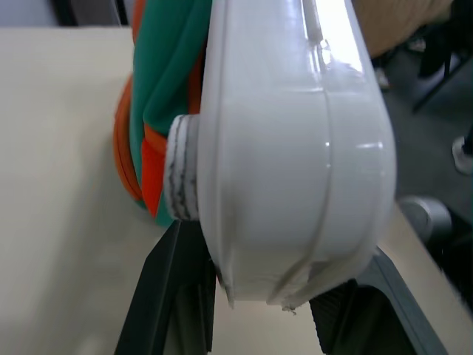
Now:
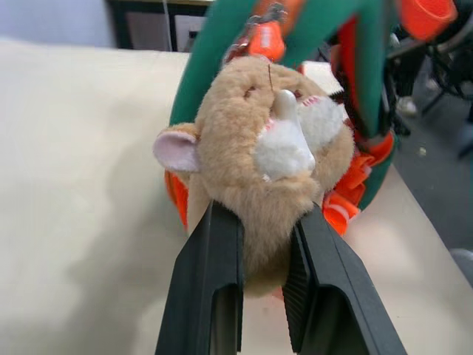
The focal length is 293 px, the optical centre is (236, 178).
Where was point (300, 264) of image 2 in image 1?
on the gripper
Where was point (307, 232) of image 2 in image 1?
on the gripper
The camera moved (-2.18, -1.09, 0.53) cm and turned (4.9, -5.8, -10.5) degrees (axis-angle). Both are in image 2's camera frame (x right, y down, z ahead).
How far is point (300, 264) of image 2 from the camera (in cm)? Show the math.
Same point in image 1: it moves with the camera, so can't triangulate
Depth ≈ 6.5 cm
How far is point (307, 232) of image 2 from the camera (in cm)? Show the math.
Same point in image 1: it moves with the camera, so can't triangulate
Depth ≈ 6.8 cm
